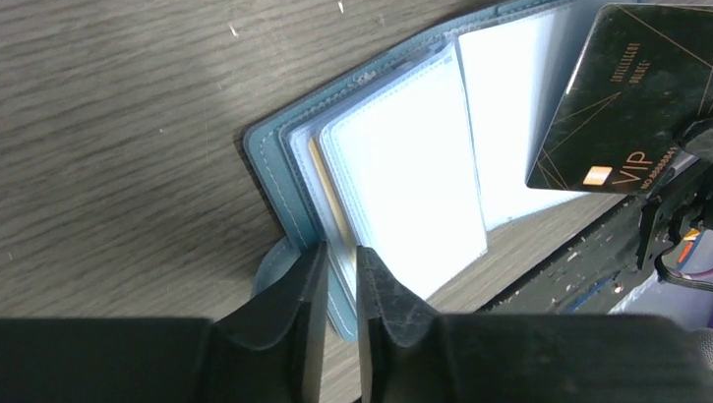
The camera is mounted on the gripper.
Q1. In terms of distance from the camera, does the spot at pixel 680,309 exceed the spot at pixel 126,172?
A) No
B) Yes
A1. B

Q2. How far away from the viewer does the spot at pixel 415,12 sit?
A) 2.7 inches
B) 1.3 inches
C) 12.1 inches
D) 5.7 inches
A2. D

Q3. The spot at pixel 479,288 is further than the spot at pixel 182,6 by how much?
A) 0.8 inches
B) 5.2 inches
C) 1.5 inches
D) 2.8 inches
A3. B

Q4. Hey, which is nearer the camera, the spot at pixel 673,137 or the spot at pixel 156,261?
A) the spot at pixel 156,261
B) the spot at pixel 673,137
A4. A

Q5. Give me the direct distance from the spot at pixel 182,6 to the spot at pixel 479,288.
A) 12.0 inches
B) 7.7 inches
A5. B

